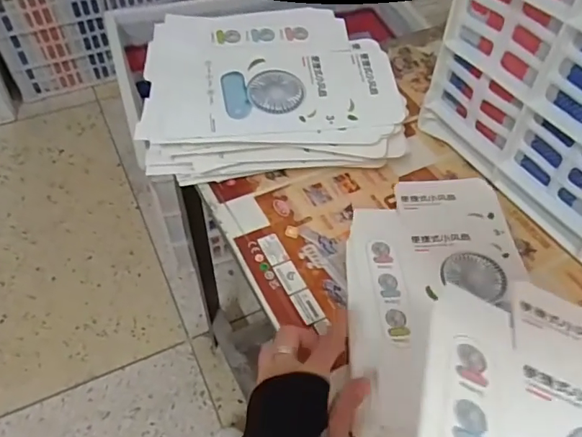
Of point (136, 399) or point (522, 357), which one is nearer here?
point (522, 357)

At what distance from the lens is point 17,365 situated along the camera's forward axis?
1162 mm

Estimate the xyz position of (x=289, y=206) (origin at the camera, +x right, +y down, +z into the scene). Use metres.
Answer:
(-0.002, -0.013, 0.570)

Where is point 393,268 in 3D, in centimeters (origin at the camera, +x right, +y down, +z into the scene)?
(10.4, 5.0, 50.0)

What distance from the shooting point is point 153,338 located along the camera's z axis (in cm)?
122.5

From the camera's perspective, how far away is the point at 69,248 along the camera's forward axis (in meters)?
1.368

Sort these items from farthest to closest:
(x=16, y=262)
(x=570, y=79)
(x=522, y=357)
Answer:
(x=16, y=262) → (x=570, y=79) → (x=522, y=357)

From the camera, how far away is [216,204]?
0.565 meters

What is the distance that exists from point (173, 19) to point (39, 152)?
121.4cm

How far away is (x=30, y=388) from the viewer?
1.131 m

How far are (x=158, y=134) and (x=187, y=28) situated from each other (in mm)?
156

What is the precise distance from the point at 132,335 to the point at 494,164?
97.4 centimetres

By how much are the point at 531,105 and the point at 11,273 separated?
1.322 meters

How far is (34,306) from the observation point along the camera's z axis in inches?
49.71

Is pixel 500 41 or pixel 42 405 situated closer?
pixel 500 41

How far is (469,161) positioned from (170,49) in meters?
0.381

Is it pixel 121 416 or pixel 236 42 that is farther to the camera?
pixel 121 416

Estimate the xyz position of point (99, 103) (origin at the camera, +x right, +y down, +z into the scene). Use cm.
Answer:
(-71.2, -42.9, 183.9)

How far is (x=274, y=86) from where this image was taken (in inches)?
21.82

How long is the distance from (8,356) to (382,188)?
3.421 feet

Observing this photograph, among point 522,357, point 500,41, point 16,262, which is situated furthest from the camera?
point 16,262

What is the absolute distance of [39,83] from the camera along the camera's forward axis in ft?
5.680

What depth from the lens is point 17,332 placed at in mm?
1215
